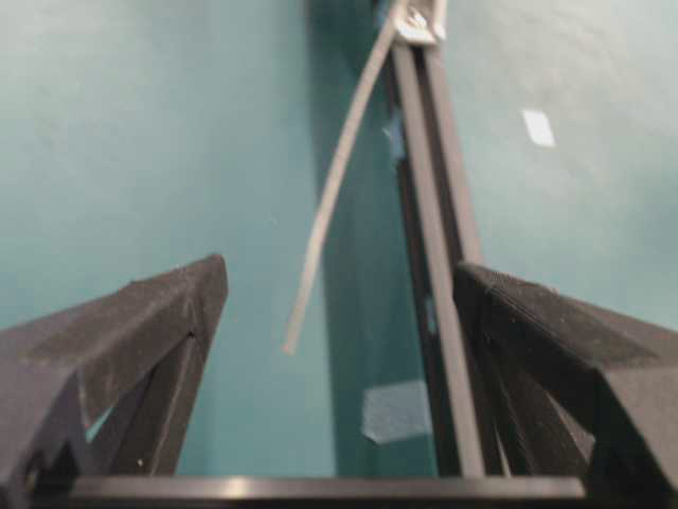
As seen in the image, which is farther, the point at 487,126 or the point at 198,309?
the point at 487,126

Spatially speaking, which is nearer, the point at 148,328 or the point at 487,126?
the point at 148,328

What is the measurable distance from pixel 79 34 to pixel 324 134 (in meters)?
0.110

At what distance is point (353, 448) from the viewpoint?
0.218 metres

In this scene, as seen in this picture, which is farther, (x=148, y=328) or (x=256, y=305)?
(x=256, y=305)

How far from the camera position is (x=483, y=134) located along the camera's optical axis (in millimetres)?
299

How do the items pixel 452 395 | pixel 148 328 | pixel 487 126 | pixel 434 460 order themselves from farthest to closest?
pixel 487 126 → pixel 434 460 → pixel 452 395 → pixel 148 328

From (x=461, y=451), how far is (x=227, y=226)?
0.117m

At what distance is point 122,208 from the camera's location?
0.244 m

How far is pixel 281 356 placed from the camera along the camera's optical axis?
0.750ft

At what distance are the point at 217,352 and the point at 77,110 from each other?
0.113 meters

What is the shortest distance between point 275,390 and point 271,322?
0.024 m

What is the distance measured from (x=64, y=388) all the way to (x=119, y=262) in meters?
0.143

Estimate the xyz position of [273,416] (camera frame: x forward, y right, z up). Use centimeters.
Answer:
(21.8, -1.7, -5.4)

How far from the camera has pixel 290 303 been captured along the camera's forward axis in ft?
0.784

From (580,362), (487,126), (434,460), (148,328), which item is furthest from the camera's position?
(487,126)

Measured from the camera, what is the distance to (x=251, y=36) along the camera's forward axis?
0.299 metres

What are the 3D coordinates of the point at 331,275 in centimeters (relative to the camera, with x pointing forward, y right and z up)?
(24.8, 0.1, -0.9)

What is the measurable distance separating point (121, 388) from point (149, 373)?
0.026m

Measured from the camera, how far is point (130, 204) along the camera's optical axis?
24.6 centimetres

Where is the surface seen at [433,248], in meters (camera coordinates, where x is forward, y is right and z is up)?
(0.220, 0.035, 0.000)

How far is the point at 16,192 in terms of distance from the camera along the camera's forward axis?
0.238 m

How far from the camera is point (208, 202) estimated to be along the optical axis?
0.829 ft
